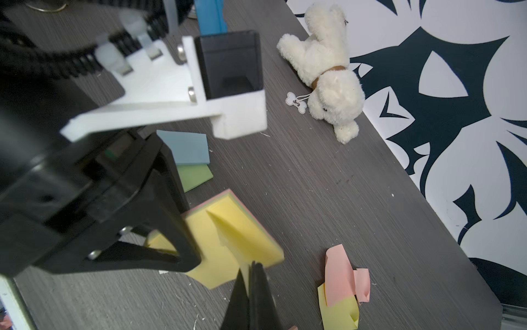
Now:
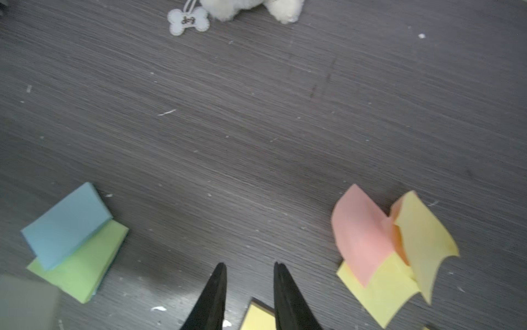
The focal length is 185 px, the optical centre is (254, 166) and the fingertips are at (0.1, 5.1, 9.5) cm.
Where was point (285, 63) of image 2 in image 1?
[331, 158]
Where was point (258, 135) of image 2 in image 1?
[304, 182]
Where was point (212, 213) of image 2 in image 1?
[262, 204]
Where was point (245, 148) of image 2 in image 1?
[295, 183]
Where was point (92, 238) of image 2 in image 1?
[189, 166]
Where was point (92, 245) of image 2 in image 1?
[186, 171]
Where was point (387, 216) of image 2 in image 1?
[352, 274]
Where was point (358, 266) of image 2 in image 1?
[329, 292]
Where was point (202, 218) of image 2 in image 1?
[256, 204]
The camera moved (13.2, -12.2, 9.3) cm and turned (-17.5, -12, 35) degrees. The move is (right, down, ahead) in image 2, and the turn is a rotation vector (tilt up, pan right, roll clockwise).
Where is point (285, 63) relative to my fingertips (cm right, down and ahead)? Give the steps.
Match in image 1: (331, 158)
Lens distortion: small
With the camera's turn undone = (331, 158) rotated by (17.5, 12, -35) degrees = (348, 30)
Shift in x = 348 - 285 = 63 px
Pixels from centre = 348 - 254 = 94 px
Depth = (focal length * move right - pixels from centre * move ahead) / shift = (185 * 13.2 - 94 * 9.3) / 63 = (2442 - 874.2) / 63 = 1567.8 / 63 = 24.9 cm
Right of the camera ~ 4.3 cm
Down from the camera ~ -13.0 cm
Offset = (right, down, depth) - fingertips = (4.3, -13.0, 24.9) - (0.1, 5.1, 9.5) = (4.2, -18.1, 15.4) cm
Between the fingers? no
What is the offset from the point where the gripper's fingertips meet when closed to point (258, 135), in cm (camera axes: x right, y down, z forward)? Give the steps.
Match in image 1: (304, 182)
Lens distortion: small
With the camera's turn undone = (304, 182) rotated by (17.5, 12, -35) degrees = (332, 78)
Shift in x = 332 - 258 = 74 px
Pixels from centre = 332 - 254 = 78 px
Depth = (focal length * move right - pixels from centre * move ahead) / shift = (185 * 13.2 - 78 * 9.3) / 74 = (2442 - 725.4) / 74 = 1716.6 / 74 = 23.2 cm
Right of the camera ~ 0.5 cm
Down from the camera ~ -3.7 cm
Offset = (right, down, depth) - fingertips = (0.5, -3.7, 23.2) - (0.1, 5.1, 9.5) = (0.4, -8.8, 13.7) cm
Between the fingers? no
